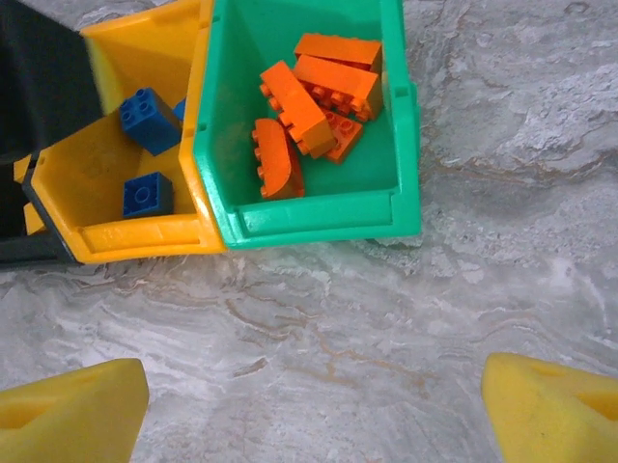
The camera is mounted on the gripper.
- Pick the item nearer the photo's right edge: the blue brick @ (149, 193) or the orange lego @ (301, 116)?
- The orange lego
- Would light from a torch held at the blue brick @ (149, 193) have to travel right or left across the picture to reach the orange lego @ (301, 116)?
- Right
